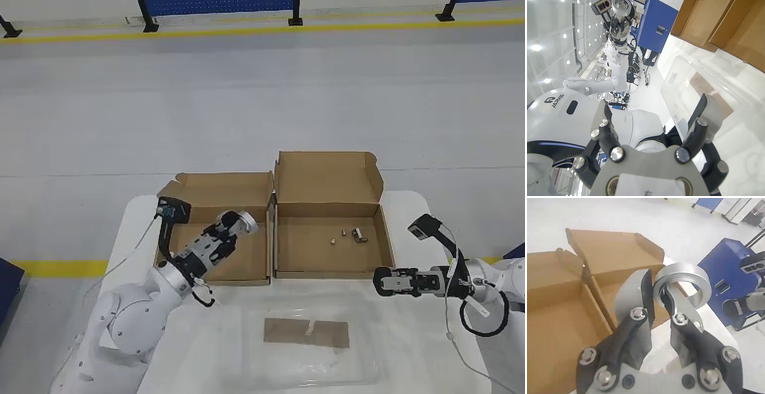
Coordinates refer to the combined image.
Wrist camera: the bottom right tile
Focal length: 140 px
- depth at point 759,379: 157.0 centimetres
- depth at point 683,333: 8.4 centimetres
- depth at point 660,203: 342.9 centimetres
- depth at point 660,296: 13.3 centimetres
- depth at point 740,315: 35.8 centimetres
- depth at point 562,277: 38.5 centimetres
